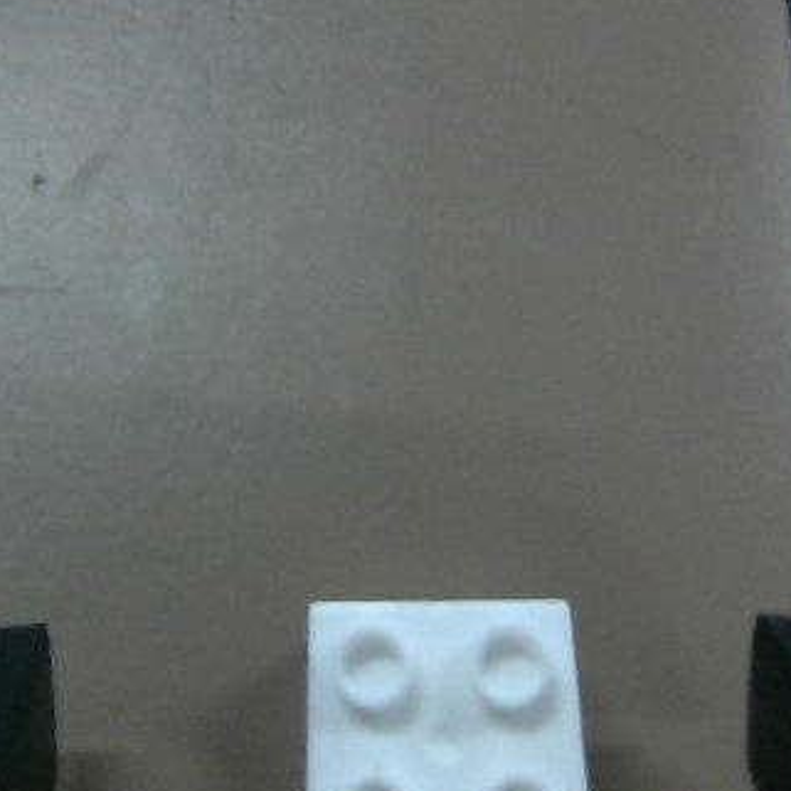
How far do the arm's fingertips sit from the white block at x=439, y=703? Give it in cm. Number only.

2.8

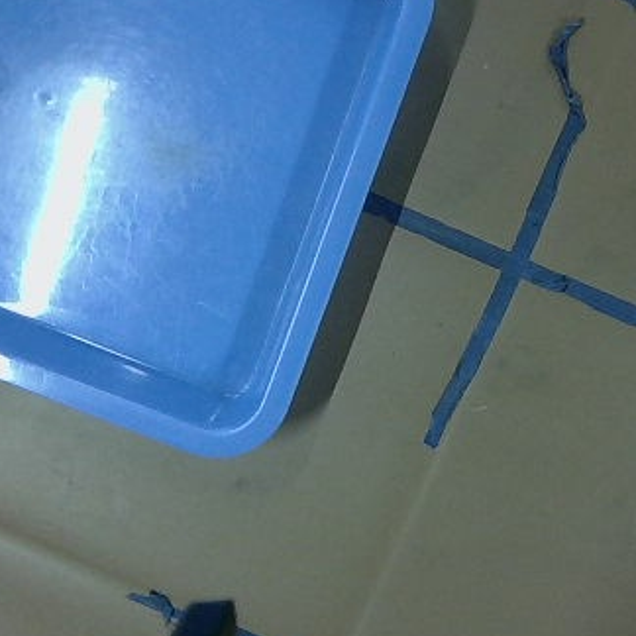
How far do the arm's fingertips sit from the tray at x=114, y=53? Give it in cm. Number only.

37.4

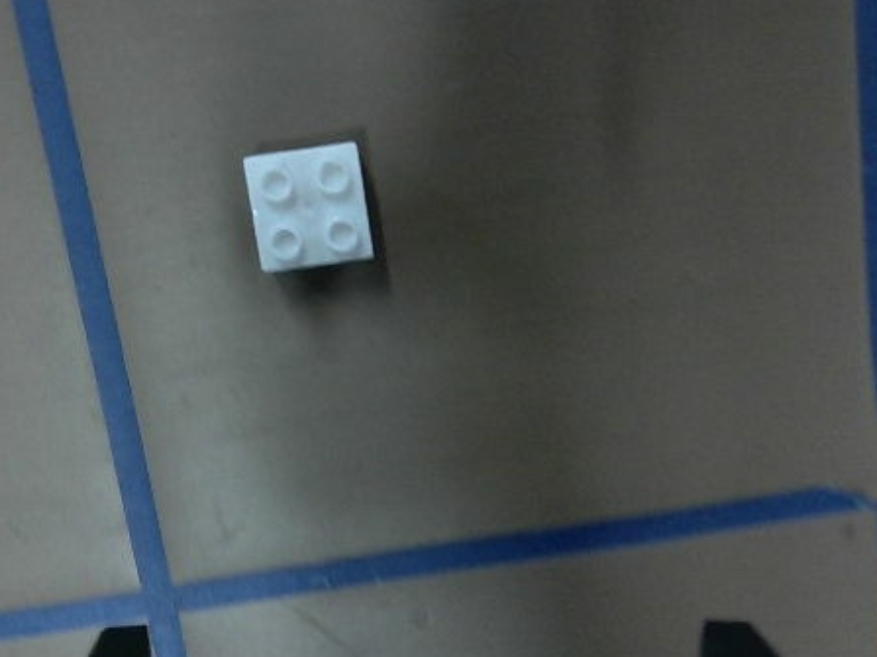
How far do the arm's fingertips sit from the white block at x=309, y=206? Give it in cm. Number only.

13.7

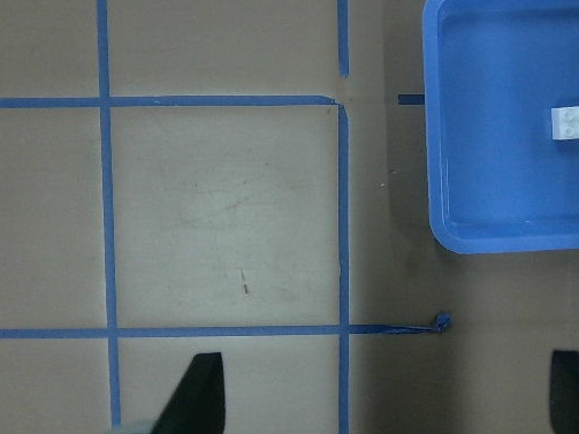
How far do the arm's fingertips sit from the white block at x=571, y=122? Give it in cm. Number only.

43.4

